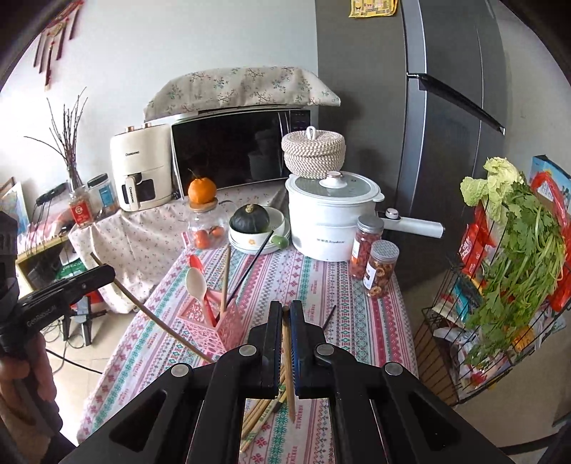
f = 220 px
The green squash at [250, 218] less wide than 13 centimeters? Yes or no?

yes

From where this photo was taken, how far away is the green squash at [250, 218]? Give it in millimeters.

about 550 millimeters

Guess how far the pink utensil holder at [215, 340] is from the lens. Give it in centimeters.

about 31.5 centimeters

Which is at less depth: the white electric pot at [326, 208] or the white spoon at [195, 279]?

the white spoon

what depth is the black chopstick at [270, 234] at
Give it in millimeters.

about 535 millimeters

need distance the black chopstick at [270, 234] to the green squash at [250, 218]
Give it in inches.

about 2.7 inches

